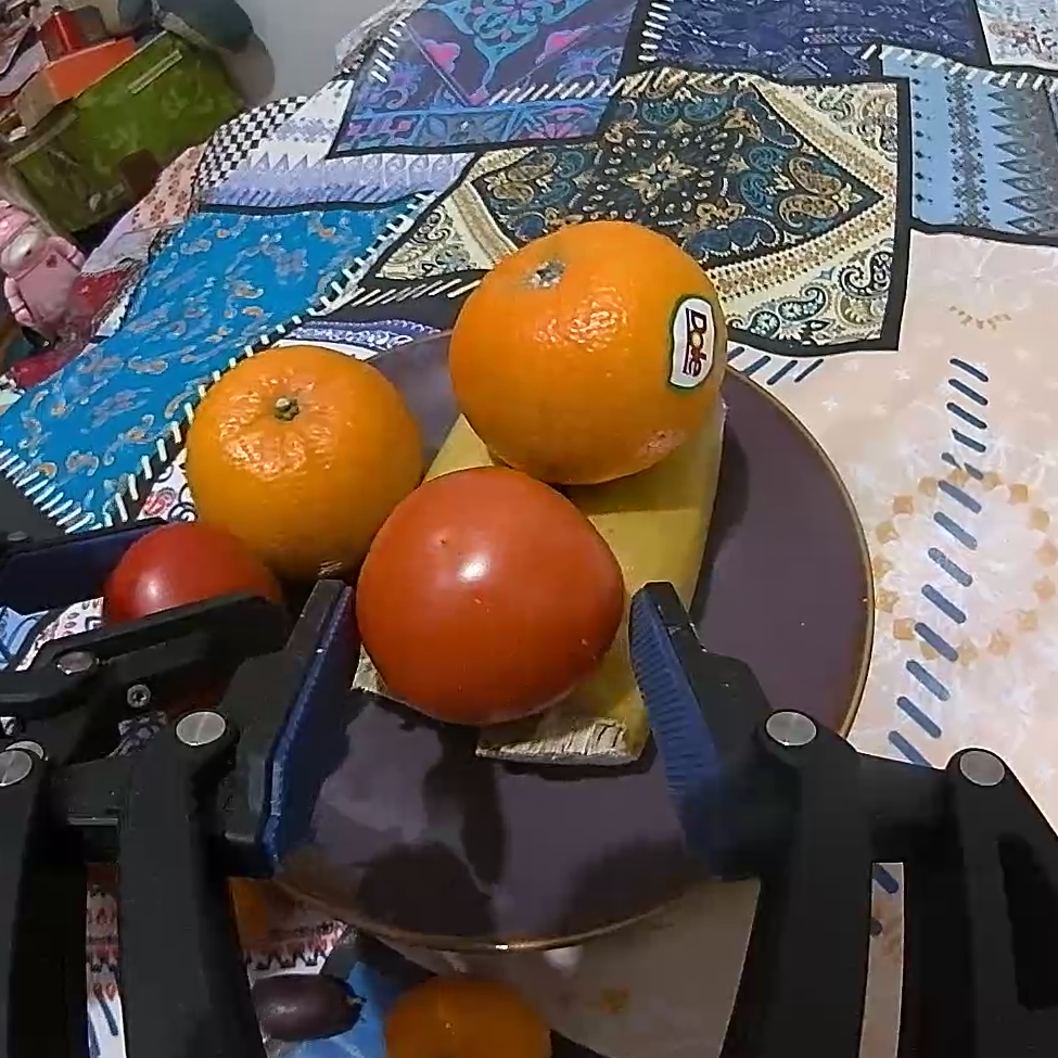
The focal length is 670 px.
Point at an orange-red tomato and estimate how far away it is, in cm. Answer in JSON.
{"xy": [488, 591], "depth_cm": 10.4}
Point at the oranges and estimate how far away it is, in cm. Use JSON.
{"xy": [305, 456], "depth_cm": 16.3}
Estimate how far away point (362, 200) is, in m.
0.392
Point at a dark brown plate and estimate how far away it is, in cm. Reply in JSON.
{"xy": [791, 544], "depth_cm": 16.0}
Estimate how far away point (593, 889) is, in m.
0.116
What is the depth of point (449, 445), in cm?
18.2
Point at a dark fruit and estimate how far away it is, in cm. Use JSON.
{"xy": [305, 1004], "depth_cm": 11.1}
